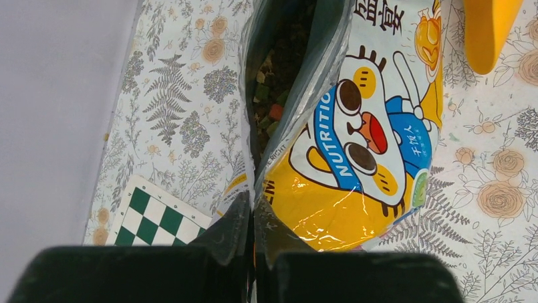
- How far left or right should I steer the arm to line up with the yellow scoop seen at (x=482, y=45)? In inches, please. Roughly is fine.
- right: 9 inches
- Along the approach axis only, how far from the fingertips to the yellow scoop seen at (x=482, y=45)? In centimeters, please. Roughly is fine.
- 20 centimeters
